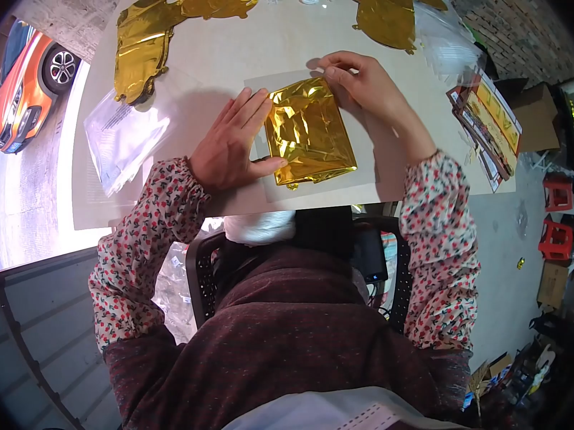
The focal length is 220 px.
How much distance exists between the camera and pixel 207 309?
0.461m

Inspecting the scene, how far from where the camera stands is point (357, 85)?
226 mm

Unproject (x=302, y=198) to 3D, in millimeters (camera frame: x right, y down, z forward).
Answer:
(21, -23, 301)

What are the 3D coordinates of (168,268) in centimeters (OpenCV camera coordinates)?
(-70.5, 32.2, 115.6)

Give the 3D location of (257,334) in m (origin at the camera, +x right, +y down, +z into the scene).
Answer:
(-0.035, 0.147, 0.241)

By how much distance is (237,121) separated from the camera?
261mm

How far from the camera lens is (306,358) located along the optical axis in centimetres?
21.7

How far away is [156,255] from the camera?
9.90 inches

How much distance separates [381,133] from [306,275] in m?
0.260

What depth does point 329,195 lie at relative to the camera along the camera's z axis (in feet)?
0.992

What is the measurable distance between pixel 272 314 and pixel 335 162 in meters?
0.220

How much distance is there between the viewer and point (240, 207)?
29.8 centimetres

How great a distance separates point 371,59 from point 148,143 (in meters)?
0.350

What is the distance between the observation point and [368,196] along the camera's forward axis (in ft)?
0.989

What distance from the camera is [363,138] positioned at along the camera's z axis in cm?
29.4

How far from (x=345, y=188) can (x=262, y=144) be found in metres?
0.131

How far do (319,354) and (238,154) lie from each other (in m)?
0.261

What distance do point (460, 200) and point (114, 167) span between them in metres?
0.531
